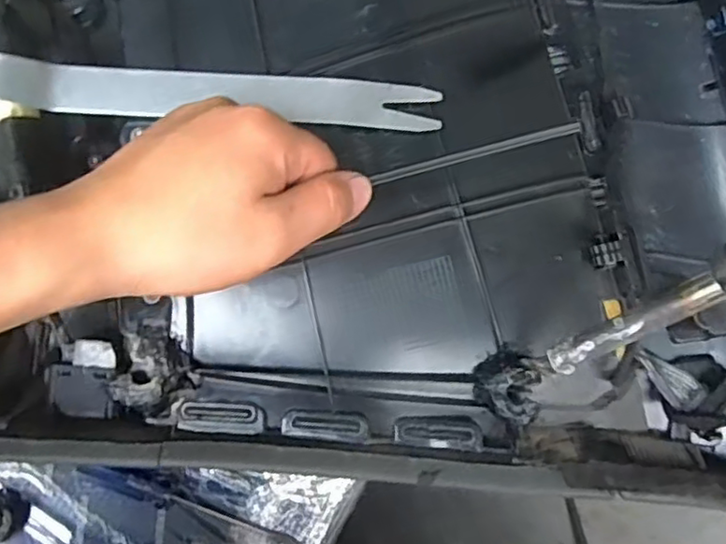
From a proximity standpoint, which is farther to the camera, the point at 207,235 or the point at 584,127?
the point at 584,127

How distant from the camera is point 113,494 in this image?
13.51 inches

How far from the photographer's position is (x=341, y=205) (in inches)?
9.98

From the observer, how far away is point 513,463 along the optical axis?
30.5 centimetres

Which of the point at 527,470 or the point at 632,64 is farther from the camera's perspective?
the point at 632,64

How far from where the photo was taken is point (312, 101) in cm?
29.1

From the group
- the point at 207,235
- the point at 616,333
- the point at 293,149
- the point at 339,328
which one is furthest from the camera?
the point at 339,328

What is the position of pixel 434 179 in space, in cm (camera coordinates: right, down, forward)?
(3.4, -4.5, 31.0)

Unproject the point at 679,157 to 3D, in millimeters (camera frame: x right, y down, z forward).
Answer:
(160, -60, 334)

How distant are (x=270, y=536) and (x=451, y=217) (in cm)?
19.0

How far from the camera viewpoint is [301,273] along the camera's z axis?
0.299 meters

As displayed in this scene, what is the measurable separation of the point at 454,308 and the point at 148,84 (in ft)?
0.597

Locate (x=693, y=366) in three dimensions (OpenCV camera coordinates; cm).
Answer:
(16.3, 4.6, 33.6)

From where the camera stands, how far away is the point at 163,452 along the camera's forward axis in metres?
0.284

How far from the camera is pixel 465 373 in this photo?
317mm

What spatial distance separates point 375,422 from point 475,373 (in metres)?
0.053

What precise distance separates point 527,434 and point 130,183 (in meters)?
0.213

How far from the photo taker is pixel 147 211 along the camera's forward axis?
0.213m

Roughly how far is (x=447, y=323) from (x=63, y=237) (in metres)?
0.184

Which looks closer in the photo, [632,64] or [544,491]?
[544,491]

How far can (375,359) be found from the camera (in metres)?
0.311

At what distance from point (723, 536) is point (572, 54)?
1.274 ft

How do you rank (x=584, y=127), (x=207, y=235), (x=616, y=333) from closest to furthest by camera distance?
(x=207, y=235), (x=616, y=333), (x=584, y=127)
